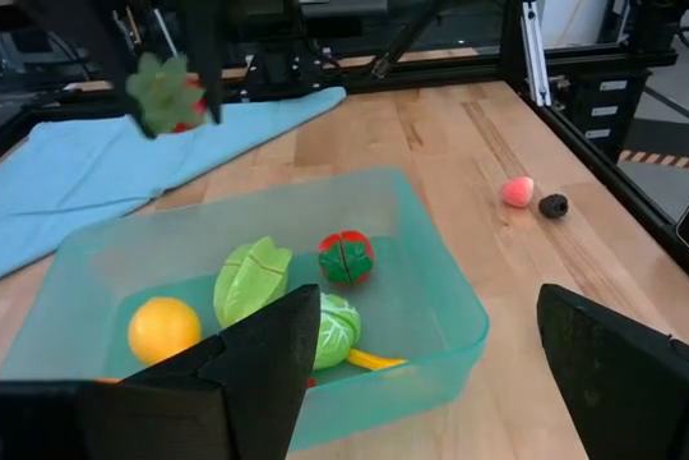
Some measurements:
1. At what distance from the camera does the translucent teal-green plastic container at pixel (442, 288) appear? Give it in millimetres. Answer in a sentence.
It's roughly 279 mm from the lens.
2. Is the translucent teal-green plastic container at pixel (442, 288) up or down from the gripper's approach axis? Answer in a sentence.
Move down.
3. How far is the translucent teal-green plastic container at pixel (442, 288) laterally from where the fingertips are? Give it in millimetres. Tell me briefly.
Best guess: 22 mm right.
